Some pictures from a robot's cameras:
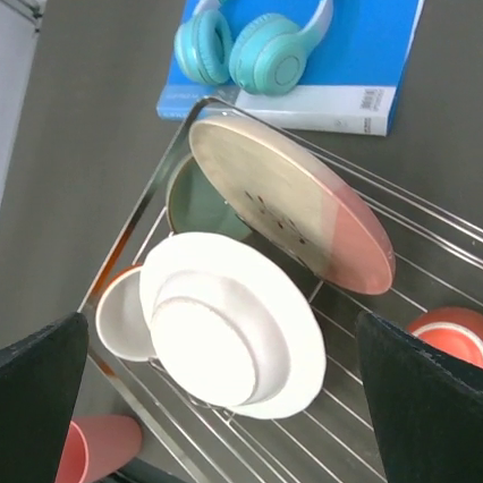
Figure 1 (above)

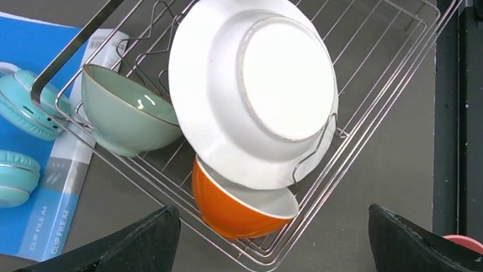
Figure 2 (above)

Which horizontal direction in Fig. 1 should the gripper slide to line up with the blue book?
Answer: right
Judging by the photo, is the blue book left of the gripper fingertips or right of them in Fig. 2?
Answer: left
